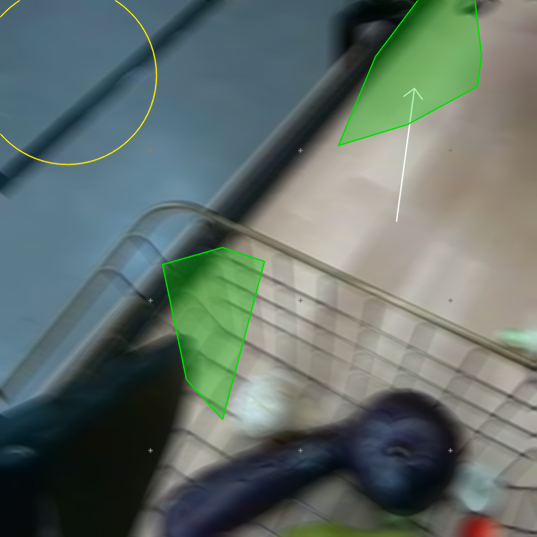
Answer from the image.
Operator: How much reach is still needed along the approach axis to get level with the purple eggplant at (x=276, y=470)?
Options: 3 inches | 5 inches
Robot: 5 inches
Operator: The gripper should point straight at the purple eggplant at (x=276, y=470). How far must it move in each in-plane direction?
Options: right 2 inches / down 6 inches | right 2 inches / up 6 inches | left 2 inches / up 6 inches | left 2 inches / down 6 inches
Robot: left 2 inches / down 6 inches
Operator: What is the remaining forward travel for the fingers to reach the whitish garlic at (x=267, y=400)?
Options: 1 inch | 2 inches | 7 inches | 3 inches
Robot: 7 inches
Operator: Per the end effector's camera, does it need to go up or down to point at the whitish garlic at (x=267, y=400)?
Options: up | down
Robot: down
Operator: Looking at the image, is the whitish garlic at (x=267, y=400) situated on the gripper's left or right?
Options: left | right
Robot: left
